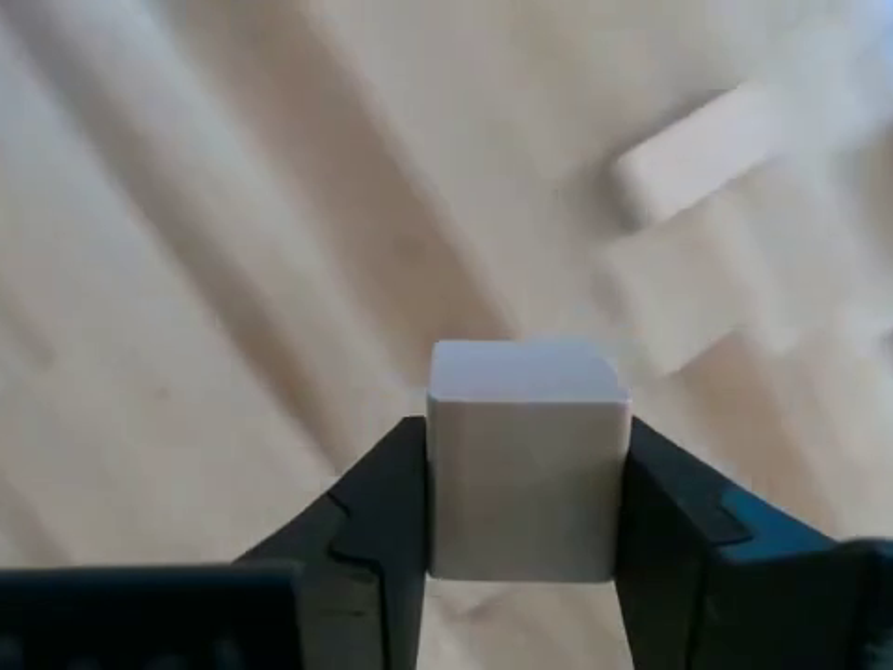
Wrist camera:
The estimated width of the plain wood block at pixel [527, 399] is 1.1 inches.
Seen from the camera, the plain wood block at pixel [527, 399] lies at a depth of 3.3 inches.
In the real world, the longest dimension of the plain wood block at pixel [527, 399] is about 1.6 inches.
